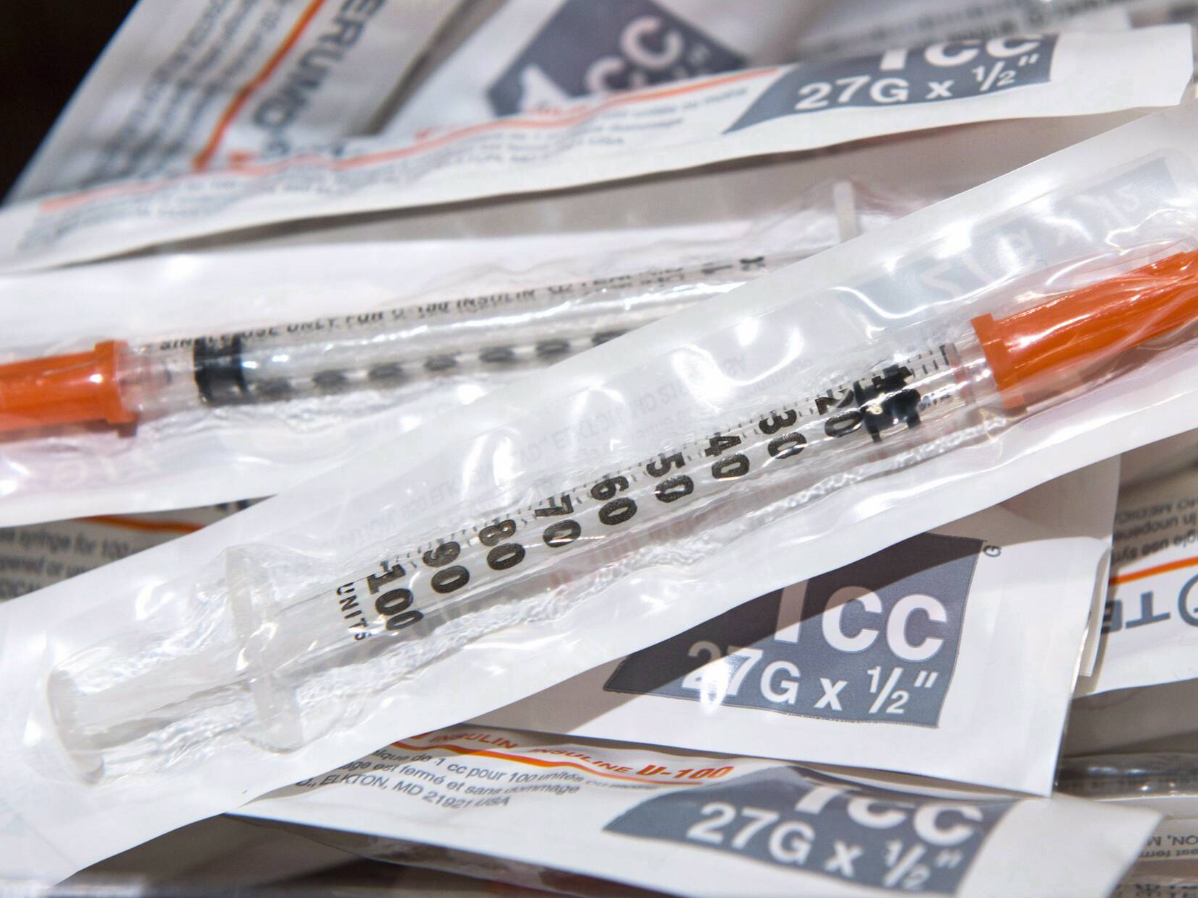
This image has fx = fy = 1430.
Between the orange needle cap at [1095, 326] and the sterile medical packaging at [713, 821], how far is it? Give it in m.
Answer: 0.063m
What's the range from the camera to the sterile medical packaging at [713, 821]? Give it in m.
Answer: 0.141m
